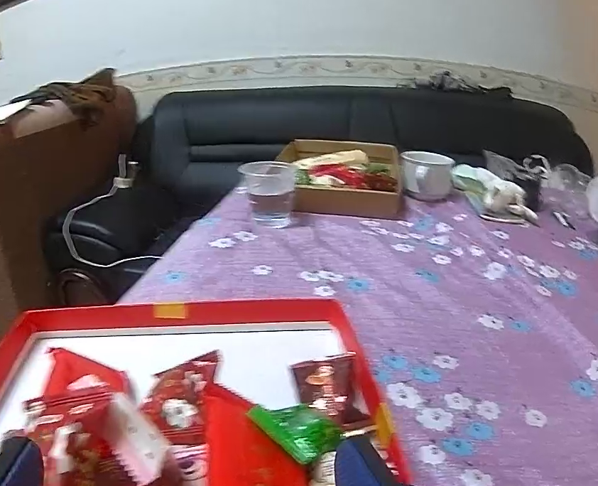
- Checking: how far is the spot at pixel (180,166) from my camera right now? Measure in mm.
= 1677
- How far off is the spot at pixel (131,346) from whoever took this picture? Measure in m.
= 0.317
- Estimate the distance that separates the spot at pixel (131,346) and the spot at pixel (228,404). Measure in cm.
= 13.7
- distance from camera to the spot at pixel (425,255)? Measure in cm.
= 49.7
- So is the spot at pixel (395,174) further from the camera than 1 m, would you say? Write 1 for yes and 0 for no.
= 0
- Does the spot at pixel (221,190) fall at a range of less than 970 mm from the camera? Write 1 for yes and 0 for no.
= 0
